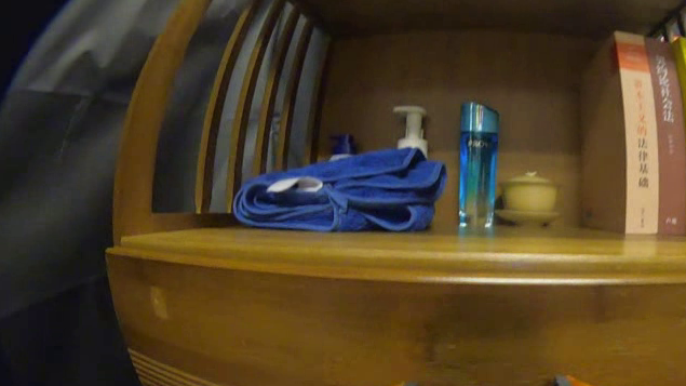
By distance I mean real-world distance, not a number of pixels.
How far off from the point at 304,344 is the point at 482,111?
423 mm

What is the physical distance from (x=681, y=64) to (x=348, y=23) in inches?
20.54

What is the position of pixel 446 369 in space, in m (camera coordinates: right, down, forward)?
(0.039, 0.086, 0.129)

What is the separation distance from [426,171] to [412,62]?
309 millimetres

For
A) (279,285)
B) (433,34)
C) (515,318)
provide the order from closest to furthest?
(515,318) → (279,285) → (433,34)

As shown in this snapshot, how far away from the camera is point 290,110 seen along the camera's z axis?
0.522m

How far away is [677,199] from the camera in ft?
0.823

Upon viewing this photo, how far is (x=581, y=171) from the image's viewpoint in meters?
0.442

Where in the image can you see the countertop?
[478, 253]

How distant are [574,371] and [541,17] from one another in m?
0.591

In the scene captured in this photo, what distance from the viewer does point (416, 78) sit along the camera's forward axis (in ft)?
1.761

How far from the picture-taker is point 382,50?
0.556m

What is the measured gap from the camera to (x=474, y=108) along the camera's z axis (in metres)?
0.459

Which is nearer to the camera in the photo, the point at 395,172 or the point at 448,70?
the point at 395,172

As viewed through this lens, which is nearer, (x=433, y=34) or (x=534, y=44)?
(x=534, y=44)

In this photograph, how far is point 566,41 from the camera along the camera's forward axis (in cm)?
44.5

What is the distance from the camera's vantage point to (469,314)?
128mm

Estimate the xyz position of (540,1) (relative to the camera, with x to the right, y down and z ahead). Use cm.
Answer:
(27.1, -38.5, 44.2)
